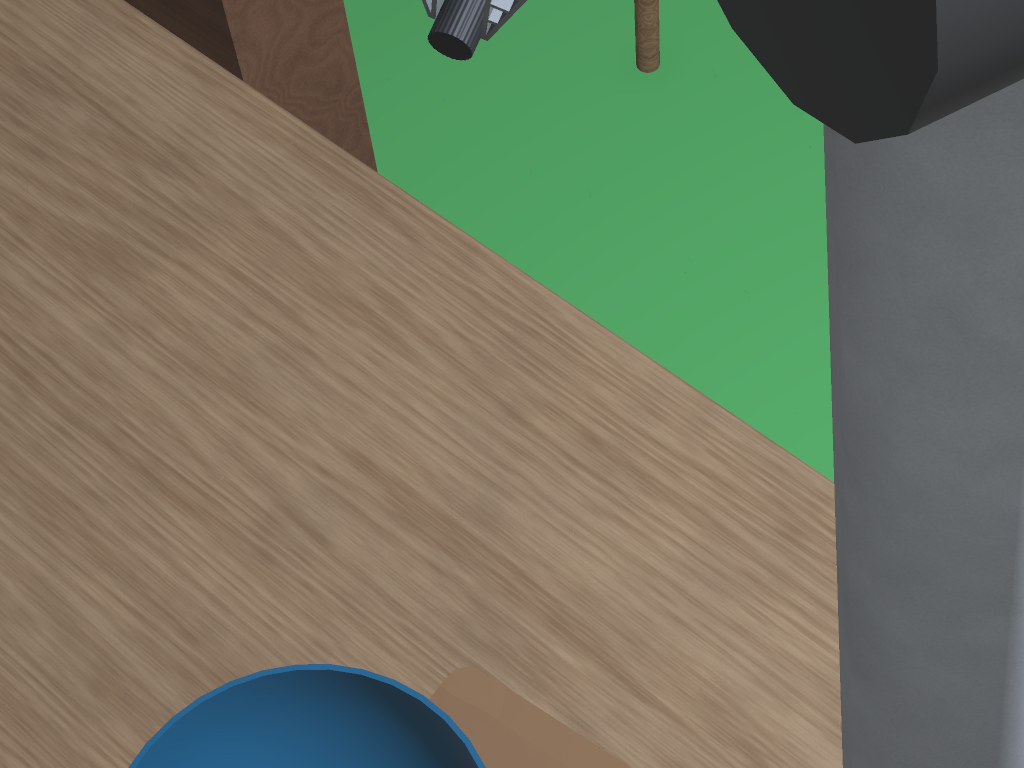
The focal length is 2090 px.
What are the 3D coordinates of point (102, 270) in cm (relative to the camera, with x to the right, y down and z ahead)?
(-24.3, -6.7, 123.7)

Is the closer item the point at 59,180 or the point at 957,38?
the point at 957,38

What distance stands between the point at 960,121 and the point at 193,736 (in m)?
0.68

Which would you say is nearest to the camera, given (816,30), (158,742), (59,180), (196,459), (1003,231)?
(816,30)

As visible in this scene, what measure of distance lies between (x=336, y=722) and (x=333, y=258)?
1.033ft

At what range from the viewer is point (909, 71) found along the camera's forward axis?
1.216 ft

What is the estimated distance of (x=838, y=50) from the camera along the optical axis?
394 millimetres

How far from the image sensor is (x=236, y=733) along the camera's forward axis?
3.356ft

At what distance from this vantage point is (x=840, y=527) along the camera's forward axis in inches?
23.04

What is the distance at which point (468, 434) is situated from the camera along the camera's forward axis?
115.8cm

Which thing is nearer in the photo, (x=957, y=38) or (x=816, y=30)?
(x=957, y=38)

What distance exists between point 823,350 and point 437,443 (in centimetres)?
113.1

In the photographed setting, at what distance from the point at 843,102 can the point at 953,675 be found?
228 mm

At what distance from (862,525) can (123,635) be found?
633 millimetres

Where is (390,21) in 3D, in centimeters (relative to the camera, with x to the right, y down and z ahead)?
(-14.7, -43.8, 251.9)

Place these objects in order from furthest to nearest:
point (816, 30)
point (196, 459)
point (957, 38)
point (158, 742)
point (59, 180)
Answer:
point (59, 180)
point (196, 459)
point (158, 742)
point (816, 30)
point (957, 38)

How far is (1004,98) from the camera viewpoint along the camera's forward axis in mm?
411

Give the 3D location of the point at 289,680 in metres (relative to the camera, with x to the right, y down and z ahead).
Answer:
(-0.108, 0.144, 1.010)

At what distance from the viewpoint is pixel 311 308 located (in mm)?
1212

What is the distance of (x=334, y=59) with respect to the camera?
1701 mm

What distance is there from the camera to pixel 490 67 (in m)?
2.47

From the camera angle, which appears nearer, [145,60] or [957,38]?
[957,38]
